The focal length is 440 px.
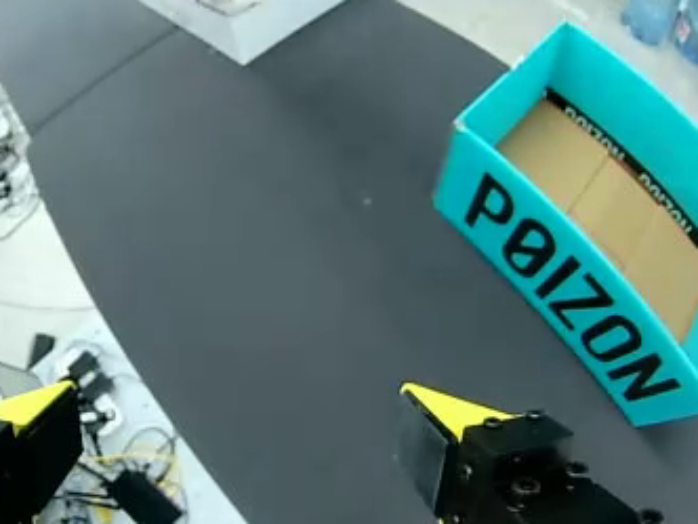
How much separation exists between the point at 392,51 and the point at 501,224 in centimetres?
36.8

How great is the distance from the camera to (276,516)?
42.3 cm

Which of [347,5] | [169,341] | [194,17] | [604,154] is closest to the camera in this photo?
[169,341]

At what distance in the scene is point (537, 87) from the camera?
22.41 inches

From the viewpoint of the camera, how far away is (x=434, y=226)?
1.801 feet

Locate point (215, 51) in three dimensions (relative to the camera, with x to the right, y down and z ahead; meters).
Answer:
(-0.216, -0.362, 0.678)

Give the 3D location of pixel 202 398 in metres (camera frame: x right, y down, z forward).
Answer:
(-0.160, 0.158, 0.471)

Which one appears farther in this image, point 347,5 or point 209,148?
point 347,5

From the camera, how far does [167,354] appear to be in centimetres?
48.9

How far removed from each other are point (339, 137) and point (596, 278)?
1.251 feet

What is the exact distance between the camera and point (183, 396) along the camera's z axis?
471 millimetres

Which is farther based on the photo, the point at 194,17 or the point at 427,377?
the point at 194,17

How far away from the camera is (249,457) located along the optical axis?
44.7 centimetres

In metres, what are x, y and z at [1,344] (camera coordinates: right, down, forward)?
(-1.236, 0.329, 1.238)

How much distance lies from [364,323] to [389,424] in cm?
11.8

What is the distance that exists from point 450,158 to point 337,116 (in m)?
0.22

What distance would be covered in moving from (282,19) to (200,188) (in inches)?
12.42

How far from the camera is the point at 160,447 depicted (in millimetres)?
1034

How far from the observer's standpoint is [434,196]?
21.84 inches

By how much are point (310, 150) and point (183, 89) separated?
251 mm

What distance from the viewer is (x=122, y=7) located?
0.76 meters

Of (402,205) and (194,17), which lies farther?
(194,17)

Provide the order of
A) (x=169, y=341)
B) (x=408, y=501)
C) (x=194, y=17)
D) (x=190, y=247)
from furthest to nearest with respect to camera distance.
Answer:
1. (x=194, y=17)
2. (x=190, y=247)
3. (x=169, y=341)
4. (x=408, y=501)
